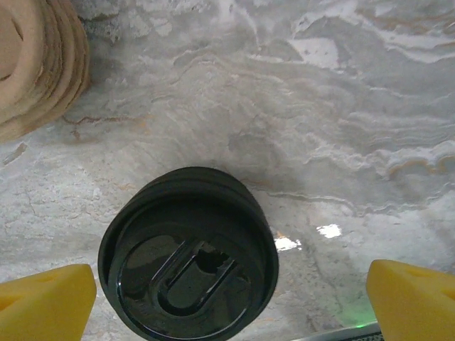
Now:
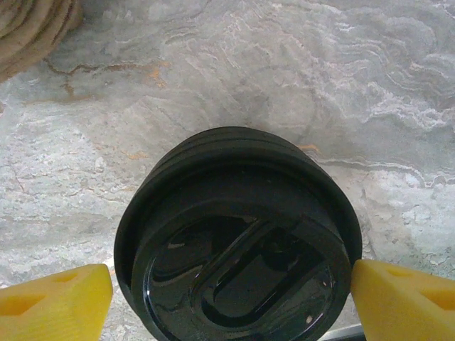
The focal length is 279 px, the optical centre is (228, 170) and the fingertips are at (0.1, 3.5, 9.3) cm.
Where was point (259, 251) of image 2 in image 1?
[194, 258]
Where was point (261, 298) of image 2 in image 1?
[199, 294]
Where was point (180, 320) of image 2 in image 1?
[143, 308]
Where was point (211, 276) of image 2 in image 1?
[163, 277]
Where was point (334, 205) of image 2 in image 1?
[254, 226]
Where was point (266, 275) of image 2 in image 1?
[200, 276]
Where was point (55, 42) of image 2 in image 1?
[68, 107]
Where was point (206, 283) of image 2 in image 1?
[160, 282]
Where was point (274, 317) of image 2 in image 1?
[210, 309]
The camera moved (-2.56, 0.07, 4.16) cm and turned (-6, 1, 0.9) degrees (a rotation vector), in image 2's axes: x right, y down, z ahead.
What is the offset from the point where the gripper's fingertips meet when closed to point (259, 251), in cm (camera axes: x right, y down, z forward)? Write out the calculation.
Match in image 1: (194, 258)
Lens distortion: small
Without the rotation = (194, 258) rotated by (6, -1, -0.9) degrees = (191, 227)
Shift in x = 191 − 259 = -68 px
Pixels from centre = 191 − 228 = -37 px
Depth = (focal length × move right − pixels from centre × move ahead) ÷ shift = (279 × (-2.56) − (-37) × 4.16) ÷ (-68) = (-714.24 − (-153.92)) ÷ (-68) = -560.32 ÷ (-68) = 8.2 cm
Right of the camera = (x − centre x) × depth ÷ focal length = (259 − 228) × 8.2 ÷ 279 = 0.9 cm
Down from the camera = (y − centre y) × depth ÷ focal length = (251 − 170) × 8.2 ÷ 279 = 2.4 cm
Offset = (right, down, depth) − fingertips = (0.9, 2.4, 8.2) − (0.1, 3.5, 9.3) = (0.8, -1.1, -1.1) cm
Is that point where the fingertips would close? maybe
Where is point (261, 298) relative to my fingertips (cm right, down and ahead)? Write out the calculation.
Match in image 1: (199, 294)
Lens distortion: small
Without the rotation = (199, 294) rotated by (6, -1, -0.9) degrees = (197, 261)
Shift in x = 197 − 261 = -64 px
Pixels from centre = 197 − 228 = -31 px
Depth = (focal length × move right − pixels from centre × move ahead) ÷ shift = (279 × (-2.56) − (-31) × 4.16) ÷ (-64) = (-714.24 − (-128.96)) ÷ (-64) = -585.28 ÷ (-64) = 9.1 cm
Right of the camera = (x − centre x) × depth ÷ focal length = (261 − 228) × 9.1 ÷ 279 = 1.1 cm
Down from the camera = (y − centre y) × depth ÷ focal length = (298 − 170) × 9.1 ÷ 279 = 4.2 cm
Offset = (right, down, depth) − fingertips = (1.1, 4.2, 9.1) − (0.1, 3.5, 9.3) = (1.0, 0.7, -0.2) cm
Is that point where the fingertips would close? yes
